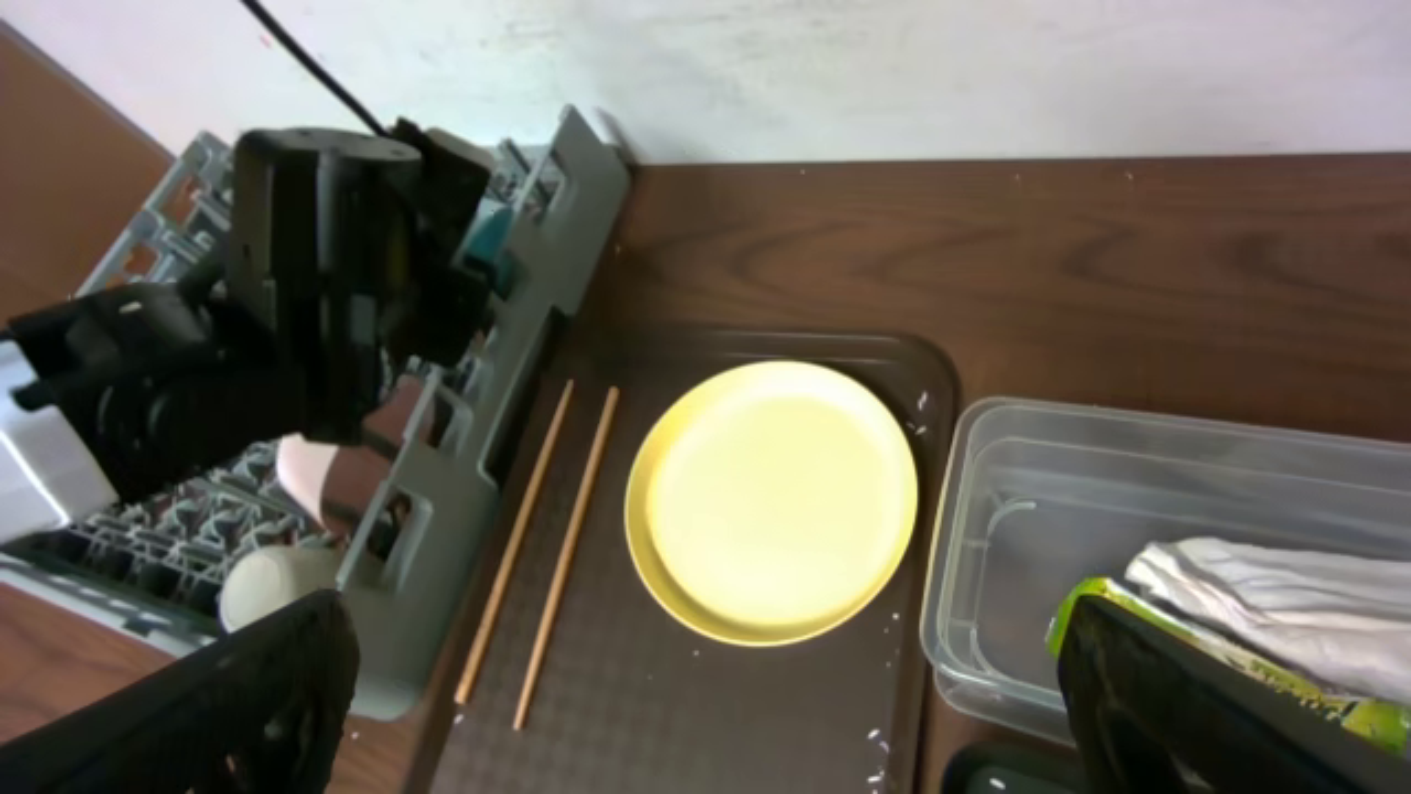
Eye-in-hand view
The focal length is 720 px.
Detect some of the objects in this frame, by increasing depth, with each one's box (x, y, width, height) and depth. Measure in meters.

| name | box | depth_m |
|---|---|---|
| white cloth | [1127, 538, 284, 168] | 0.311 |
| clear plastic container | [922, 399, 489, 344] | 0.408 |
| dark brown tray | [432, 331, 525, 463] | 0.431 |
| white cup | [218, 547, 126, 84] | 0.434 |
| yellow plate | [626, 362, 291, 284] | 0.461 |

